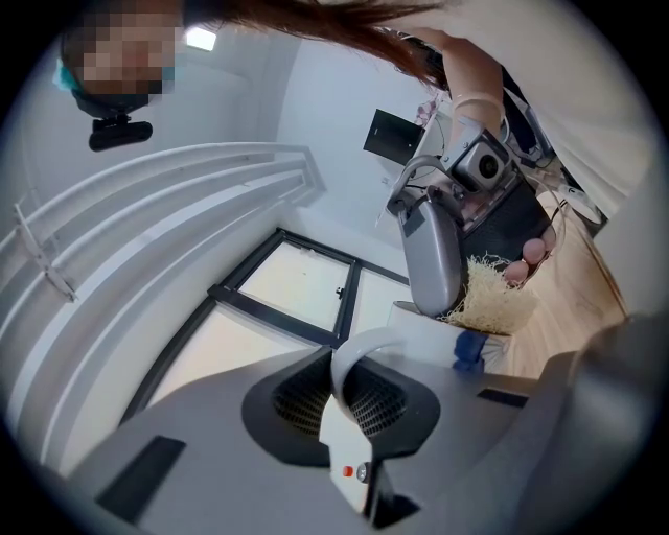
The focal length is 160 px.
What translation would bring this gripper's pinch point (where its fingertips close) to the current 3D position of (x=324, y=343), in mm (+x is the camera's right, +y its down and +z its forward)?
(-60, 368, 763)

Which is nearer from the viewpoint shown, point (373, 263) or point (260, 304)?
point (260, 304)

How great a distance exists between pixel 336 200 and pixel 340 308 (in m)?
1.519

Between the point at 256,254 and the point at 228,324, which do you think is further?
the point at 256,254

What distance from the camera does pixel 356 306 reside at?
3.907 ft

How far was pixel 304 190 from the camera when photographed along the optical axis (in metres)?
2.057

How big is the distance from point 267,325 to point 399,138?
201.5 centimetres

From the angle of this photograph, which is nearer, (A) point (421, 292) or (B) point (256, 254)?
(A) point (421, 292)

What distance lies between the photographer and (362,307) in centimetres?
119.5

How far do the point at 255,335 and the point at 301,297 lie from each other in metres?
0.416

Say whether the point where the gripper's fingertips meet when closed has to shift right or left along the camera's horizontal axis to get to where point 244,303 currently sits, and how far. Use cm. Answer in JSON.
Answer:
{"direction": "left", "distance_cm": 56.7}

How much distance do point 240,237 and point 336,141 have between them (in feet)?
6.003

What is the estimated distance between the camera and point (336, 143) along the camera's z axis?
1.822 m

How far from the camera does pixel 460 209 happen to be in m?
0.108

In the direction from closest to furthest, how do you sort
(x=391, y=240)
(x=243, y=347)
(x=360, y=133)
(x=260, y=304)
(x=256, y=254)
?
1. (x=243, y=347)
2. (x=260, y=304)
3. (x=256, y=254)
4. (x=391, y=240)
5. (x=360, y=133)

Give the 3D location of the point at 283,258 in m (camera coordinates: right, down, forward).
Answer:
(-0.446, -0.110, 1.384)

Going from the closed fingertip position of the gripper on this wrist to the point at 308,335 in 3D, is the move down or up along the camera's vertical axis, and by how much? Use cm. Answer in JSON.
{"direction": "down", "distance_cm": 32.7}

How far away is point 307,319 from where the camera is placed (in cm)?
103.7

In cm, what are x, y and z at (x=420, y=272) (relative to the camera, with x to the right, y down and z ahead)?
(4.9, 0.1, 8.3)

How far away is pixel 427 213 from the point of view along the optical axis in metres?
0.086

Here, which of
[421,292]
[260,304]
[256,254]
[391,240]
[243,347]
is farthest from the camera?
[391,240]

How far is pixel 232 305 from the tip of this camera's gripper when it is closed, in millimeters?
1005

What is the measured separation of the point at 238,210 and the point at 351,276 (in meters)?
1.136

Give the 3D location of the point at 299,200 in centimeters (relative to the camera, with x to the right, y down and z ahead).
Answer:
(-40.1, -83.5, 175.7)

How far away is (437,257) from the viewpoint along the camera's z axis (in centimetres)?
7.4

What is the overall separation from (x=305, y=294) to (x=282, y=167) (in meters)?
1.523

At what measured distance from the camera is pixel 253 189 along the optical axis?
126.2cm
